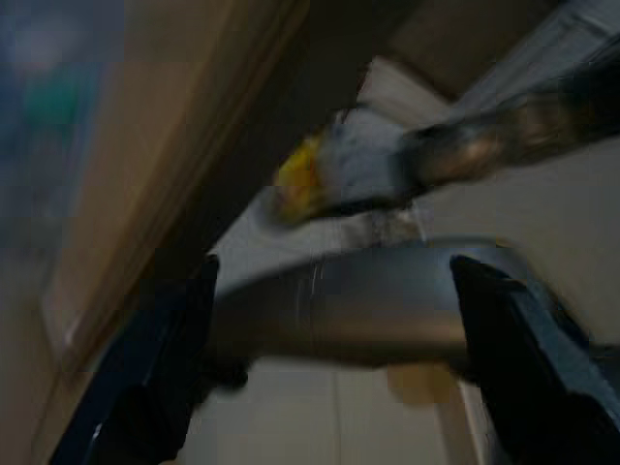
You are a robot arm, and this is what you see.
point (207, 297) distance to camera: 103 millimeters
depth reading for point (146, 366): 70 millimeters
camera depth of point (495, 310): 87 millimeters
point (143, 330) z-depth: 78 millimeters
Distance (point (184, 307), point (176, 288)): 8 millimeters
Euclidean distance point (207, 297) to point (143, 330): 26 millimeters
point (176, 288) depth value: 91 millimeters
